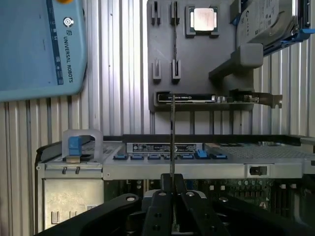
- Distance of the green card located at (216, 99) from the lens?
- 30.6 centimeters.
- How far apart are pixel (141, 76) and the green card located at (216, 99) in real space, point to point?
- 15.3 centimeters.
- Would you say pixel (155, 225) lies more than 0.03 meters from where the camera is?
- Yes.
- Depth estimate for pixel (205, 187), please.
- 36.4 centimeters.
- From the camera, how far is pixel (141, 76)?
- 37.6 centimeters.
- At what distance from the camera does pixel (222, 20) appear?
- 37.3 centimeters.
